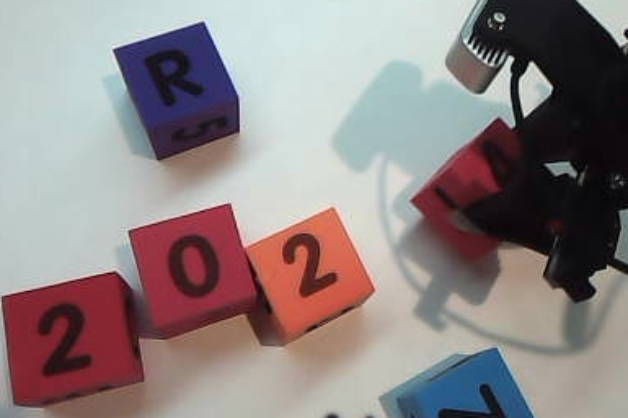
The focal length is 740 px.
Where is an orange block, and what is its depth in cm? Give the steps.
Position in the image: (310, 273)
Opposite edges: (263, 296), (356, 251)
Apparent size = √((356 − 263)² + (296 − 251)²) = 103 px
True size ≈ 5.2 cm
Distance from the camera = focal length × true size ÷ apparent size = 740 × 5.2 ÷ 103 = 37.4 cm
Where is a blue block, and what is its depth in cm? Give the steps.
Position in the image: (175, 77)
Opposite edges: (161, 35), (201, 144)
Apparent size = √((201 − 161)² + (144 − 35)²) = 116 px
True size ≈ 6.6 cm
Distance from the camera = focal length × true size ÷ apparent size = 740 × 6.6 ÷ 116 = 42.1 cm
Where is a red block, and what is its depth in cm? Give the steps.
Position in the image: (70, 330)
Opposite edges: (59, 285), (82, 395)
Apparent size = √((82 − 59)² + (395 − 285)²) = 112 px
True size ≈ 5.2 cm
Distance from the camera = focal length × true size ÷ apparent size = 740 × 5.2 ÷ 112 = 34.4 cm
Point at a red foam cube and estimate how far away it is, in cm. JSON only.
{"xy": [477, 170], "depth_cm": 39.0}
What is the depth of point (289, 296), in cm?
37.2
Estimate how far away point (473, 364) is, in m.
0.38
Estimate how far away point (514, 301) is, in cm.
44.9
